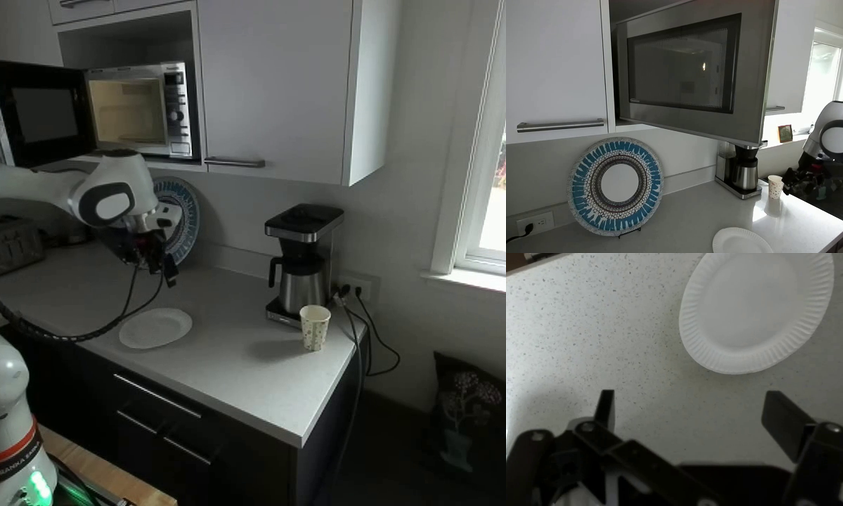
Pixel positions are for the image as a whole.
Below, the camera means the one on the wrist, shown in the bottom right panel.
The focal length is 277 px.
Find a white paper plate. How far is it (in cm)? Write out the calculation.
Pixel: (751, 310)
Edges: (681, 304), (828, 304)
Apparent size = 828 - 681 = 147 px
True size ≈ 22.4 cm
Distance = focal length * true size / apparent size = 277 * 22.4 / 147 = 42.2 cm
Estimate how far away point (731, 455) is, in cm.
58.1
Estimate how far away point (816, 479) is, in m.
0.080
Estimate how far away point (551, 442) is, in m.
0.106
